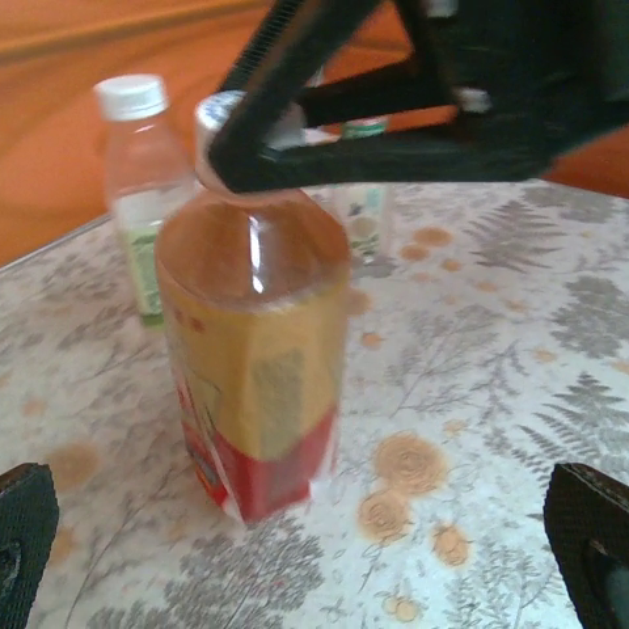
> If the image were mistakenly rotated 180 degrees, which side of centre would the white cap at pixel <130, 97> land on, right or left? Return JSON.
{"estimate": "right"}
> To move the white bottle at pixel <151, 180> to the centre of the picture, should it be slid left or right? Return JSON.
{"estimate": "right"}
